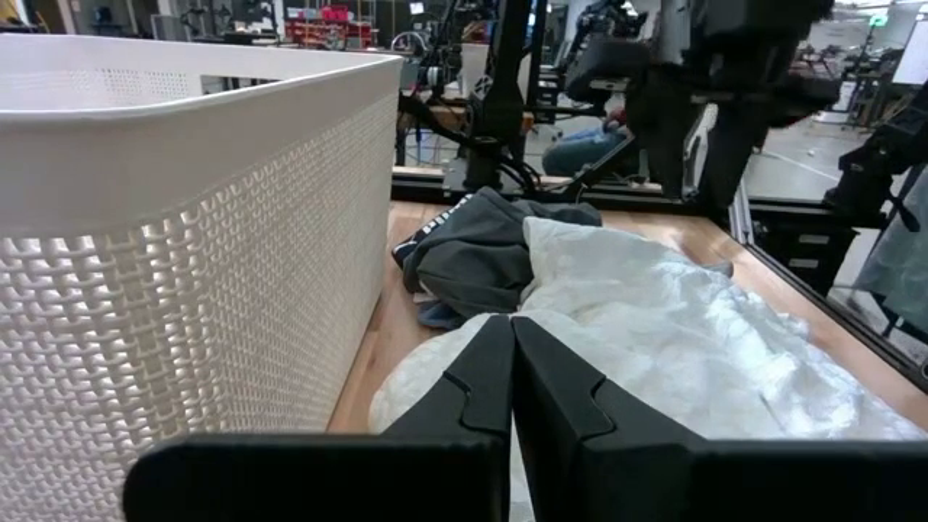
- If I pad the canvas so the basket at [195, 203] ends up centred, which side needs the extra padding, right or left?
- Left
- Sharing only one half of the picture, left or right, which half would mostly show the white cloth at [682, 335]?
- Right
